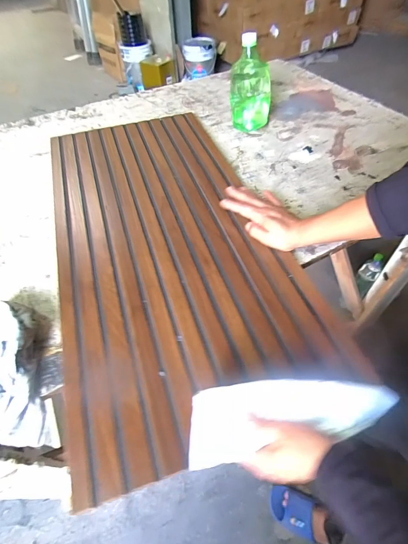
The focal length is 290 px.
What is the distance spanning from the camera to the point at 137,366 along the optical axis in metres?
0.375

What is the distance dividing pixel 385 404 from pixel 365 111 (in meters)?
0.810

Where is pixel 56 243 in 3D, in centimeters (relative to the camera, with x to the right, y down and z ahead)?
(-26.6, -5.2, 52.9)

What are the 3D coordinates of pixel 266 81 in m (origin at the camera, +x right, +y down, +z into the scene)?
(0.147, -0.448, 0.689)

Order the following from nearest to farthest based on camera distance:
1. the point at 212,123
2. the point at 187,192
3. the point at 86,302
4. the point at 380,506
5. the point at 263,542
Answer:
the point at 380,506 → the point at 86,302 → the point at 187,192 → the point at 212,123 → the point at 263,542

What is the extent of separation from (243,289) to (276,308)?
57 mm

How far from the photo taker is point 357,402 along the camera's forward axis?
34.3 centimetres

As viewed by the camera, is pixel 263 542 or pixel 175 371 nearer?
pixel 175 371

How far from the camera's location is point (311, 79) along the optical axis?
970 millimetres

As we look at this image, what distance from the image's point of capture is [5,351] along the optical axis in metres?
0.360

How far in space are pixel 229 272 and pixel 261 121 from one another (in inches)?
19.29

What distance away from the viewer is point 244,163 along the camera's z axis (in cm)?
66.7

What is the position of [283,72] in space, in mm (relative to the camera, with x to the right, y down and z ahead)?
(265, -664, 978)

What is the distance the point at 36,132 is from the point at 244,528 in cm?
129.1

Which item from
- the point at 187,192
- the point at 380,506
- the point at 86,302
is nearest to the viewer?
the point at 380,506

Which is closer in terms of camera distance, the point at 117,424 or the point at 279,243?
the point at 117,424

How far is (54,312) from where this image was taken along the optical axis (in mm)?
443

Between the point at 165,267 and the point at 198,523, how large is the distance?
91.0cm

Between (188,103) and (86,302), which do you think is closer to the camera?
(86,302)

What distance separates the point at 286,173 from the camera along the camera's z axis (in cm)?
64.4

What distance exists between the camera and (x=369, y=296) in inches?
44.93

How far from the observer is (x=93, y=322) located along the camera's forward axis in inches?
16.22

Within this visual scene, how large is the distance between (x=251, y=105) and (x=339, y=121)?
253 millimetres
